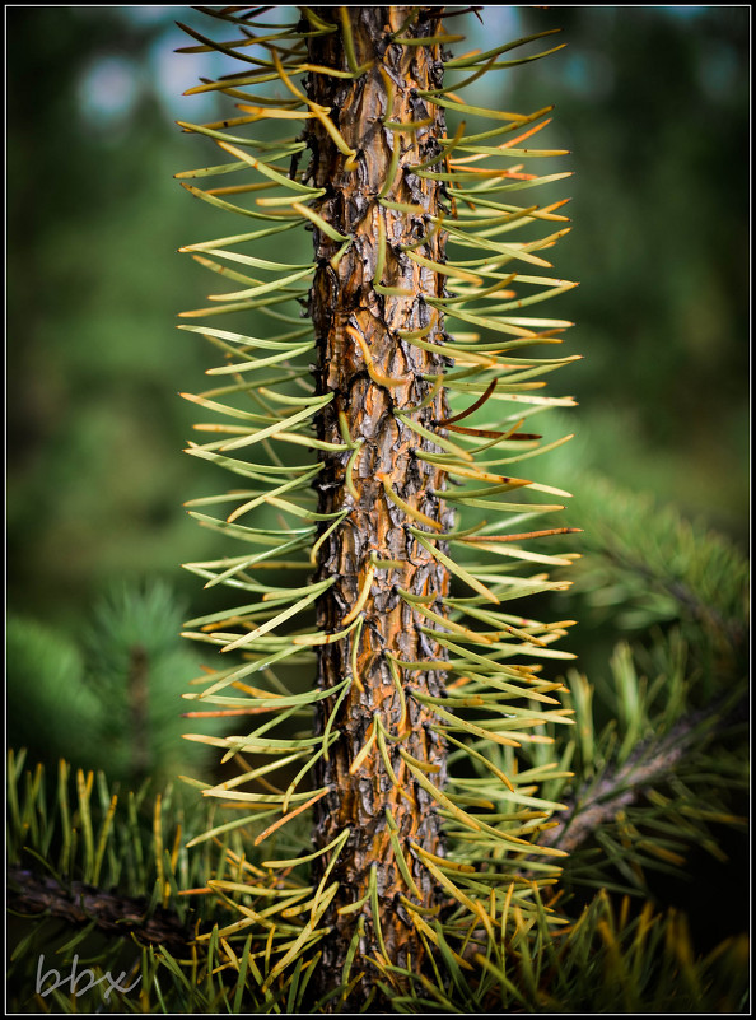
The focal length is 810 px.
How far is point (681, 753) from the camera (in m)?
0.349
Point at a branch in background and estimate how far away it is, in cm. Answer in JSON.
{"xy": [638, 776], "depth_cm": 33.8}
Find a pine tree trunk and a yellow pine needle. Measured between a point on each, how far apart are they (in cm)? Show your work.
Pine tree trunk: pixel (362, 488), depth: about 25.4 cm
Yellow pine needle: pixel (289, 816), depth: about 24.5 cm
Offset in the image plane: about 10.3 cm
Depth offset = 25.4 - 24.5 = 0.9 cm
Distance = sqrt(offset in the image plane^2 + depth offset^2) = sqrt(10.3^2 + 0.9^2) = 10.3 cm
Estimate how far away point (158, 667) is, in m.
0.407
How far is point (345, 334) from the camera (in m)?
0.250
